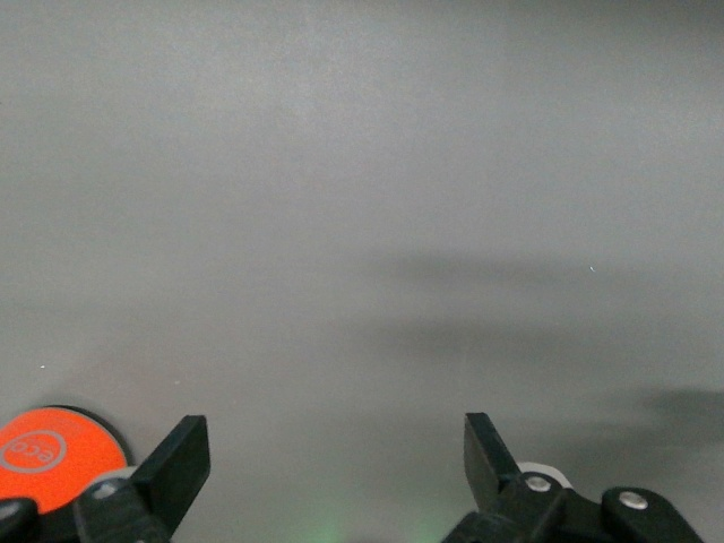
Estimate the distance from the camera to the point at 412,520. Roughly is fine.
64 cm
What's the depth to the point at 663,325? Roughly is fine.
54 cm
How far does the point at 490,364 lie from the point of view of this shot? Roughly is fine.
56 cm
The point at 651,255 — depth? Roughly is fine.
52 cm
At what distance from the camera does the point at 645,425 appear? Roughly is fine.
58 cm
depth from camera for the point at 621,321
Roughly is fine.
54 cm
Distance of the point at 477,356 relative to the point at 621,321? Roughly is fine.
18 cm
